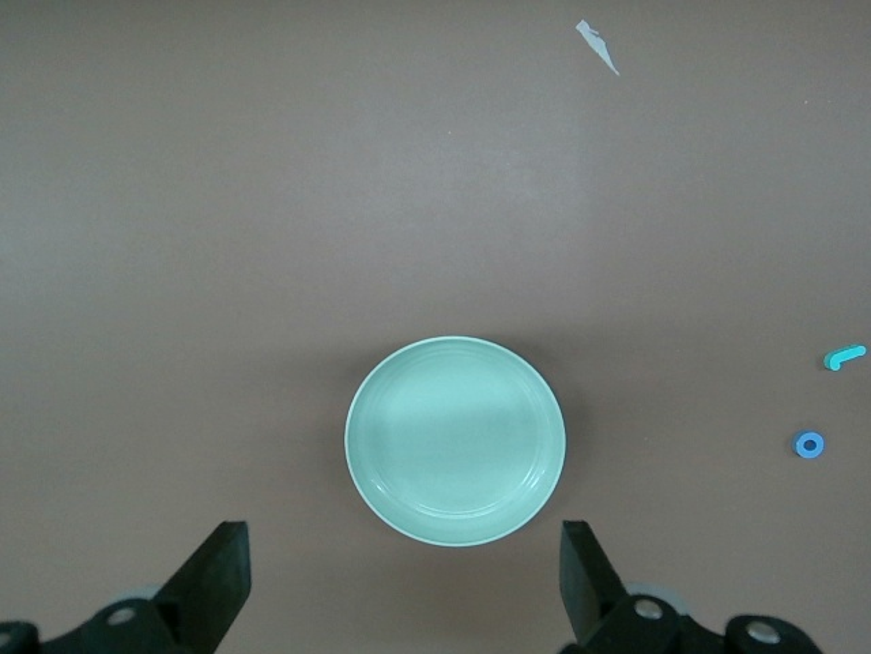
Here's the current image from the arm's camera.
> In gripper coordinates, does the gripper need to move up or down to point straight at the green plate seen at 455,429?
down
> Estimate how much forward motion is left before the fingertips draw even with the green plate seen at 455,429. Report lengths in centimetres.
32.4 cm
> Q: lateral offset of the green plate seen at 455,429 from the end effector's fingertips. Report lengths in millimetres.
24 mm right
